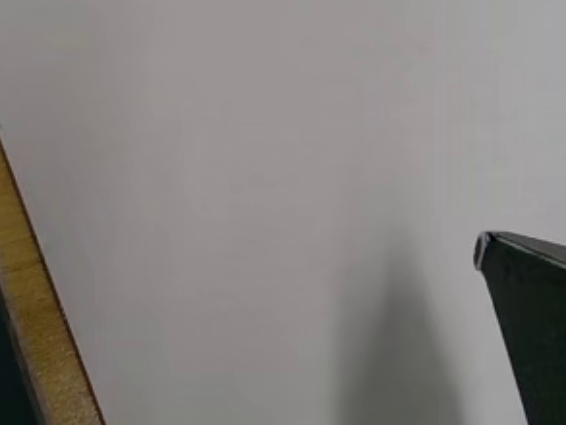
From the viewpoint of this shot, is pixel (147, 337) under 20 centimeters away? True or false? true
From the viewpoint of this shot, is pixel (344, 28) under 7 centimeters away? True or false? false
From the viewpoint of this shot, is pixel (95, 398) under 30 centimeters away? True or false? true
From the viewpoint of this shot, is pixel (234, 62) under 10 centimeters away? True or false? false
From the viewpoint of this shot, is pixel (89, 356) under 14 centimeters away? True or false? true
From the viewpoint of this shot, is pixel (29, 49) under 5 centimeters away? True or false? false
